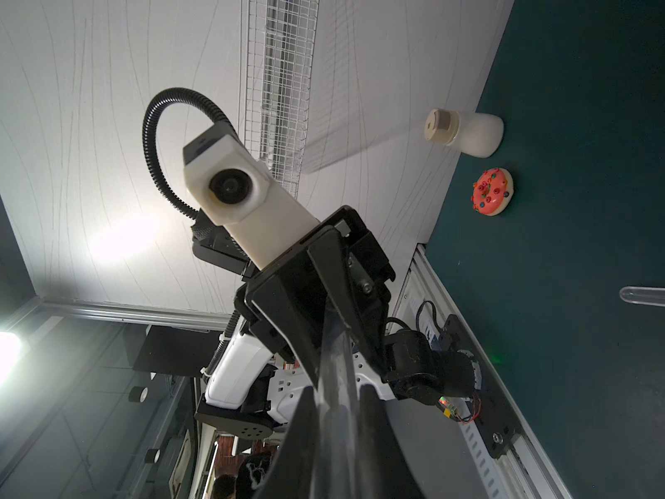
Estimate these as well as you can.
I need to know which of the spot at x=616, y=382 and the spot at x=129, y=23 is farther from the camera.

the spot at x=129, y=23

What's the range from the camera to the spot at x=341, y=125?

approximately 21.0 inches

From this vantage point, how far off is the spot at x=492, y=231?

approximately 17.2 inches

What depth would a depth sensor at the camera report for the spot at x=647, y=20?

approximately 10.2 inches

From the camera, how far is the spot at x=577, y=399?

approximately 11.2 inches

